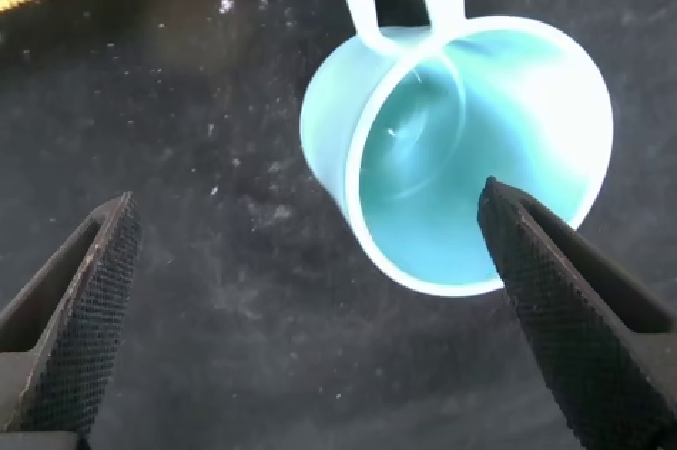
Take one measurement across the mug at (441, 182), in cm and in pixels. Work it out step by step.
True size ~ 7.6 cm
Opposite edges: (412, 288), (488, 16)
Apparent size = sqrt((488 - 412)**2 + (288 - 16)**2) = 282 px
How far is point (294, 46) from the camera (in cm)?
19.6
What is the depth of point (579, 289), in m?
0.081
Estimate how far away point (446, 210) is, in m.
0.180
